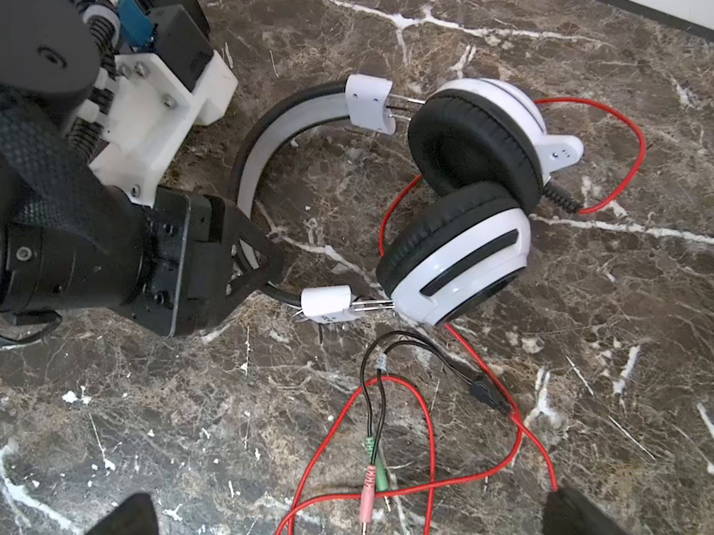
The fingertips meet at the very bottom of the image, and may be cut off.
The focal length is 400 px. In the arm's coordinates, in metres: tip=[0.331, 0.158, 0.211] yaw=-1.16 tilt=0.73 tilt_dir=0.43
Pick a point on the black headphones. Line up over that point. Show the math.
Black headphones: at (486, 152)
Spot straight below the gripper: (353, 436)
Error right in the image ≈ 0.080 m
Error up in the image ≈ 0.156 m
Image right, in the arm's axes = (cos(yaw), sin(yaw)) = (cos(-1.16), sin(-1.16)) = (0.399, -0.917)
Image up, in the arm's axes = (-sin(yaw), cos(yaw)) = (0.917, 0.399)
Move = error right × image right + error up × image up = 0.080 × (0.399, -0.917) + 0.156 × (0.917, 0.399) = (0.175, -0.011) m
Target = tip + move = (0.331, 0.158) + (0.175, -0.011) = (0.506, 0.147) m
Length of the move = √(0.175² + (-0.011)²) = 0.175 m
Lined up already (within 0.02 m)? 0.175 ≥ 0.02, so no
